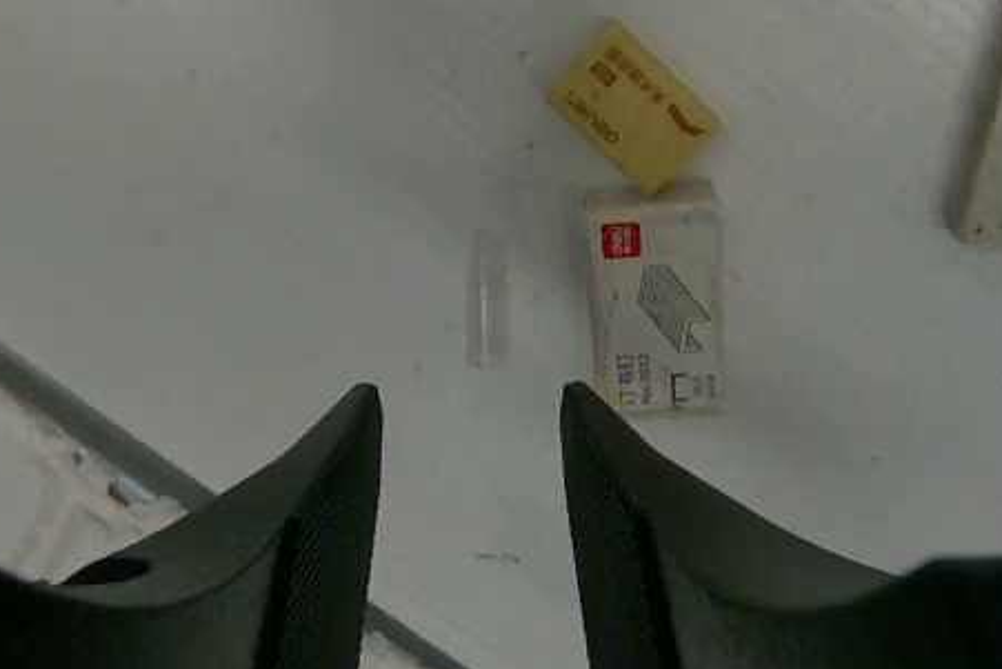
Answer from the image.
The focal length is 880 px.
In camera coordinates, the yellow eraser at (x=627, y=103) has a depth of 18.5 cm.
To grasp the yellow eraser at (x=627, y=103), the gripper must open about 3.0 cm.
